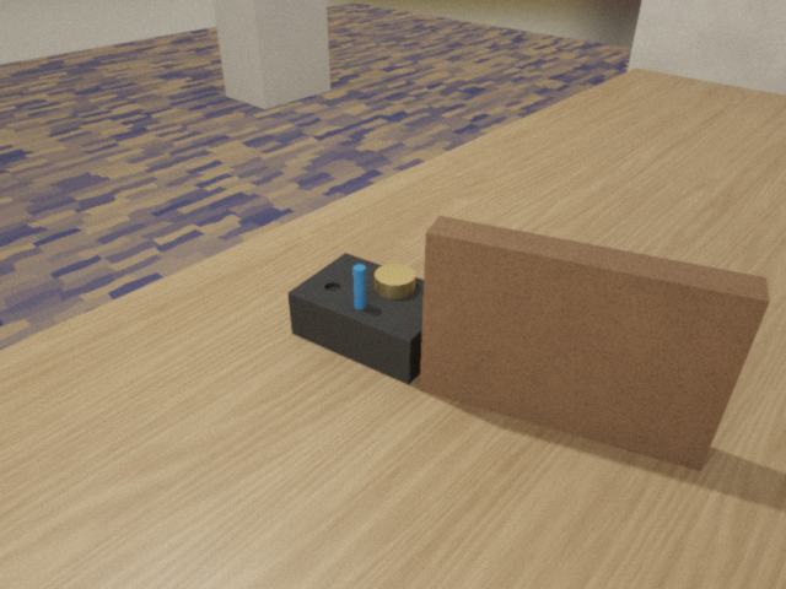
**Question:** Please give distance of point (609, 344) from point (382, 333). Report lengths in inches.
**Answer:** 4.9

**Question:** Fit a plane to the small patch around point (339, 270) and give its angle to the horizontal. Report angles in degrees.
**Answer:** 0

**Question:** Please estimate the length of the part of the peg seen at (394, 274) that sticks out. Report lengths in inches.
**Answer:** 0.4

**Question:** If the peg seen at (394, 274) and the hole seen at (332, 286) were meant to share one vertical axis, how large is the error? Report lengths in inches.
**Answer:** 1.5

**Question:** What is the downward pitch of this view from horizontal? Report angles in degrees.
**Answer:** 34

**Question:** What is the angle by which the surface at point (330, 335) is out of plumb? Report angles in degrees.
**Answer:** 0

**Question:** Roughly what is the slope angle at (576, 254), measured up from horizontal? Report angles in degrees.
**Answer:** 0

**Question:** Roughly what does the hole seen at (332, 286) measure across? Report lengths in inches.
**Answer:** 0.4

